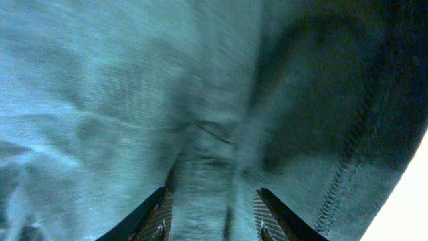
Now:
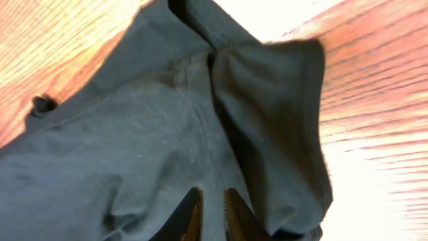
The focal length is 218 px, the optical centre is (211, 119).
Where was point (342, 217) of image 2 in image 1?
out of view
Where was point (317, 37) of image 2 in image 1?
out of view
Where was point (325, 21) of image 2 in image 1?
out of view
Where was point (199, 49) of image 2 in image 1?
out of view
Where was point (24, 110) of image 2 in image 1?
out of view
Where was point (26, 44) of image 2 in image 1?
out of view
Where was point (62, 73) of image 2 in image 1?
out of view
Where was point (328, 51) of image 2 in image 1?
out of view
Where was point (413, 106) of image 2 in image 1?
out of view
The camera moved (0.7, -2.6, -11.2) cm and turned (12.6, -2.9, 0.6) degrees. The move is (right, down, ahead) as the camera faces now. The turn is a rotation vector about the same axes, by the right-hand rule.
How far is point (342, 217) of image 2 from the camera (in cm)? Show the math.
Same point in image 1: out of view, so can't triangulate
Estimated depth ≈ 18.2 cm
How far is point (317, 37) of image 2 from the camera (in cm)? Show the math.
Same point in image 1: out of view, so can't triangulate
Estimated depth ≈ 13.7 cm
